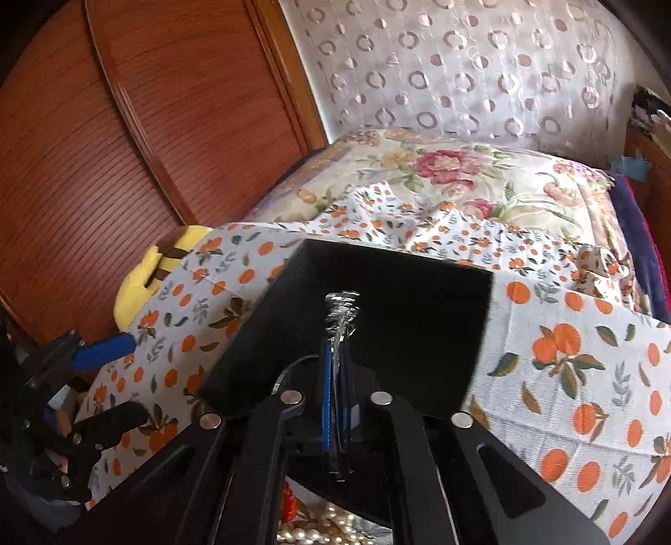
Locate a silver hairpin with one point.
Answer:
(342, 315)

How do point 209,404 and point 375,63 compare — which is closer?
point 209,404

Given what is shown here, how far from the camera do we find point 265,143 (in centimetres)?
97.4

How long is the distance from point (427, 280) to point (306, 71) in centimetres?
228.1

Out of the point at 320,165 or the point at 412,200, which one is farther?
the point at 320,165

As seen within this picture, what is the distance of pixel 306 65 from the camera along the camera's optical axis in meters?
1.54

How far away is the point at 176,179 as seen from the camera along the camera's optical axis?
27.51 inches

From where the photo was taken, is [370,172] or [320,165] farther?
[320,165]

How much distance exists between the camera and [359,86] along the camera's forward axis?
1.54 meters

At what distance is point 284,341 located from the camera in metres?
0.18

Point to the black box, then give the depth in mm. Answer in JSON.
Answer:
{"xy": [420, 302], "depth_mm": 153}

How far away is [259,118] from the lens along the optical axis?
35.58 inches

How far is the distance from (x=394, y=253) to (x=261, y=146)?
1049 millimetres

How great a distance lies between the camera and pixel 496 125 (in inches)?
49.59

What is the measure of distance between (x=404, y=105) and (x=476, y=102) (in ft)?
1.75

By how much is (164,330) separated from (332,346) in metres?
0.24

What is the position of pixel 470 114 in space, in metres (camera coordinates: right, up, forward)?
(0.933, 1.153, 1.310)

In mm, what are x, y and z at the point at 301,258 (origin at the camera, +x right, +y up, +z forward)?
(-22, 17, 178)

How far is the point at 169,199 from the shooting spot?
2.289ft
